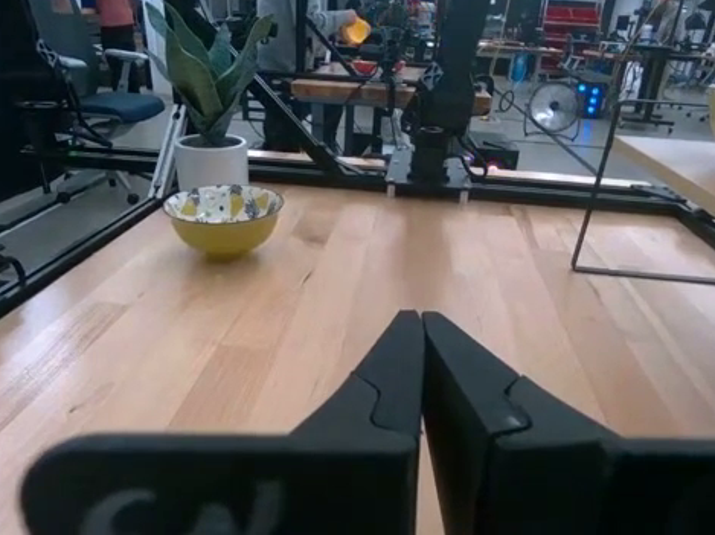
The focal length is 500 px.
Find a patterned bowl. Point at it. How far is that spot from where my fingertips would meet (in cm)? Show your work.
Where the fingertips would meet: at (420, 345), depth ~ 10.9 cm
Patterned bowl: at (212, 235), depth ~ 50.2 cm
Ahead = object depth - fingertip depth = 50.2 - 10.9 = 39.3 cm
Right of the fingertips ~ -17.3 cm
Down from the fingertips ~ -4.5 cm
Total distance = sqrt(ahead**2 + right**2 + down**2) = sqrt(39.3**2 + (-17.3)**2 + (-4.5)**2) = 43.2 cm
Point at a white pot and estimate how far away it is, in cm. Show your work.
Position in the image: (209, 166)
Opposite edges: (176, 163), (246, 156)
Size in pixels = sqrt((246 - 176)**2 + (163 - 156)**2) = 70 px
Physical size ~ 9.1 cm
Depth = focal length * physical size / size in pixels = 500 * 9.1 / 70 = 65.0 cm
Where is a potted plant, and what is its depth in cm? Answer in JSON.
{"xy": [209, 75], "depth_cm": 60.5}
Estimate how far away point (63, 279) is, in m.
0.489
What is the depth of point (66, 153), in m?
0.776
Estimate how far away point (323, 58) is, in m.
2.050
